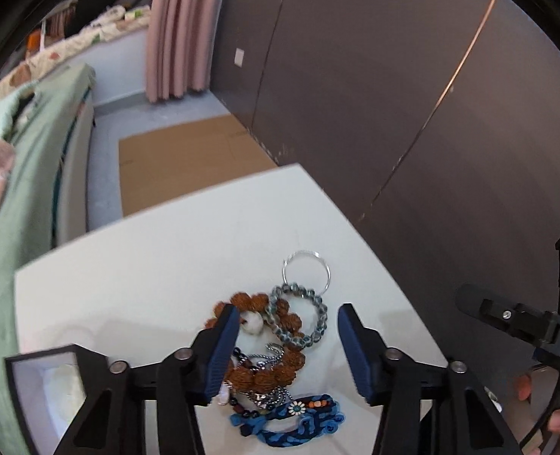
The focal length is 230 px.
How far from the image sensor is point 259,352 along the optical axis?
18.2cm

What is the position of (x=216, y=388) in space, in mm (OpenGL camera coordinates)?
(-24, -58, -69)

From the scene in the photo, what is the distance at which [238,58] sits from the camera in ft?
3.27

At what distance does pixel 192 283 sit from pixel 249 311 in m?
0.06

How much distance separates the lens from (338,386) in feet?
0.56

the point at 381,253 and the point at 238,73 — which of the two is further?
the point at 238,73

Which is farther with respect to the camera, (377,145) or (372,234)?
(372,234)

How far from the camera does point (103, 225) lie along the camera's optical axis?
0.68 m

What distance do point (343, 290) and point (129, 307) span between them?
0.21 m

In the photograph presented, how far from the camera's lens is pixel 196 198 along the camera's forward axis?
266 mm

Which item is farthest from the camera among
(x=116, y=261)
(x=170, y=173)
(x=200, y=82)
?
(x=200, y=82)

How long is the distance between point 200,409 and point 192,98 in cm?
165.4

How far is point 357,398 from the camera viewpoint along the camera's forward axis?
0.539 ft

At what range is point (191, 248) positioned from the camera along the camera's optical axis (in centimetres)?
22.7

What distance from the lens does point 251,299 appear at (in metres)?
0.20

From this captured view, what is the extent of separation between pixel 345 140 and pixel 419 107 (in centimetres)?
26.7

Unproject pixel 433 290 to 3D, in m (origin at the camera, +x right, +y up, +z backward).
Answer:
(0.430, -0.167, -0.532)

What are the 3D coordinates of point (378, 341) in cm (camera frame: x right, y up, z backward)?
(3.9, -4.4, -7.8)

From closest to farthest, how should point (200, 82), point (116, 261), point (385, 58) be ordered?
point (116, 261)
point (385, 58)
point (200, 82)

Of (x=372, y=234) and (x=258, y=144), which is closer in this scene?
(x=372, y=234)

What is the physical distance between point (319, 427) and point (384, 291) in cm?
16.3

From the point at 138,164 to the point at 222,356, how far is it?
106.0cm

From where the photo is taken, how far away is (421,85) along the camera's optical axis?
0.40 m
